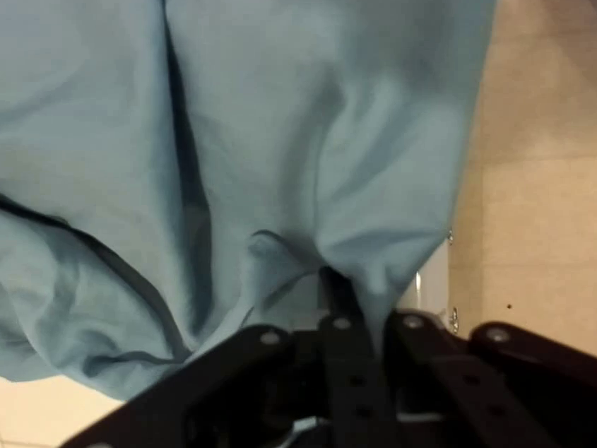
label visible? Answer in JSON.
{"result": false}
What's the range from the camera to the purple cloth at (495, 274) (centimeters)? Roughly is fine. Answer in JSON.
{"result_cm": null}
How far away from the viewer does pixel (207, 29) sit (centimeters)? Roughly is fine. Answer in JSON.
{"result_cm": 15}
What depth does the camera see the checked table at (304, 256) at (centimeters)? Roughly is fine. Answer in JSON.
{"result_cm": null}
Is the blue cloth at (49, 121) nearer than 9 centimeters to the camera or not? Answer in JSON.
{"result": false}
